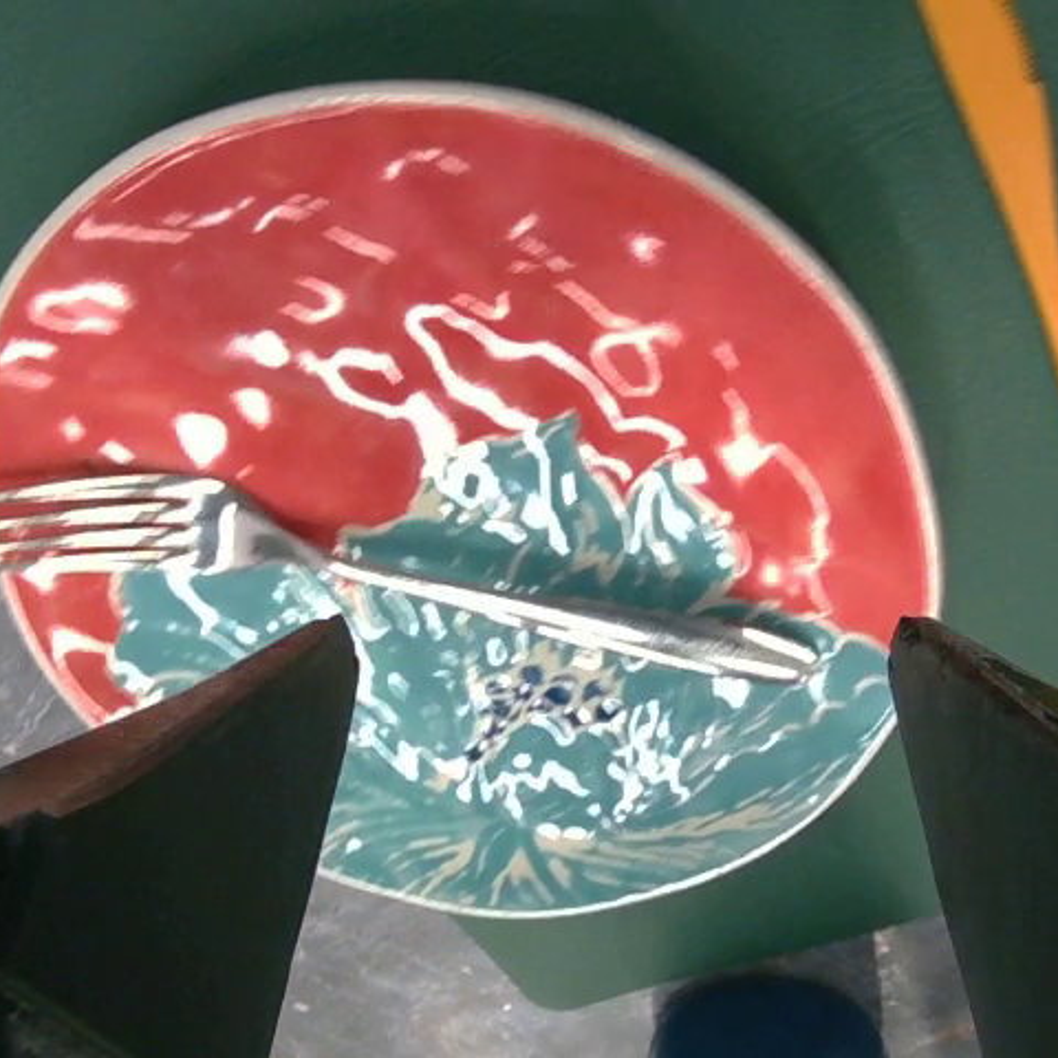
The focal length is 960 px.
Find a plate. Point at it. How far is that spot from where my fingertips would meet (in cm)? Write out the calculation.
Where the fingertips would meet: pixel (619, 640), depth: about 15.0 cm
Plate: pixel (404, 303), depth: about 19.3 cm
Ahead = object depth - fingertip depth = 19.3 - 15.0 = 4.3 cm
Right of the fingertips: about -4.4 cm
Down from the fingertips: about -6.3 cm
Straight-line distance = sqrt(ahead^2 + right^2 + down^2) = sqrt(4.3^2 + (-4.4)^2 + (-6.3)^2) = 8.8 cm
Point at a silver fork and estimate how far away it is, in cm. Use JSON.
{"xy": [117, 523], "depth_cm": 22.1}
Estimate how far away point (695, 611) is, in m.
0.229
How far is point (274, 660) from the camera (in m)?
0.122
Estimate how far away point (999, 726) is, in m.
0.105
